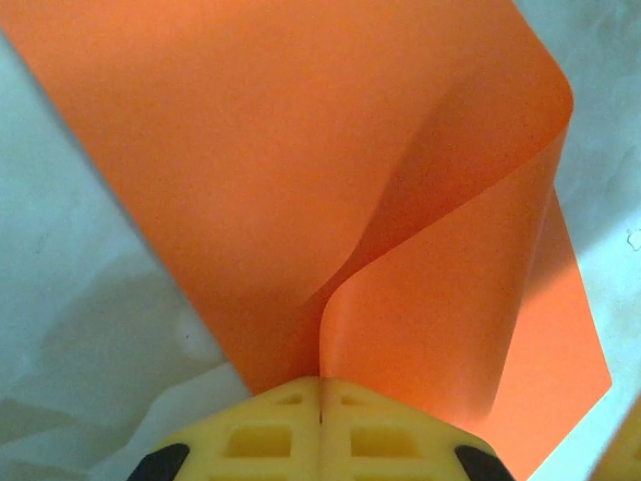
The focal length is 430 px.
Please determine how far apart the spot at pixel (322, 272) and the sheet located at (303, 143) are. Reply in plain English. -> Close to 3 centimetres.
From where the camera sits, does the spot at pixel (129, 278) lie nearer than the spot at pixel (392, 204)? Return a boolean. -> True
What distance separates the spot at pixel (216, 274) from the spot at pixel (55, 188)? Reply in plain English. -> ~3 centimetres
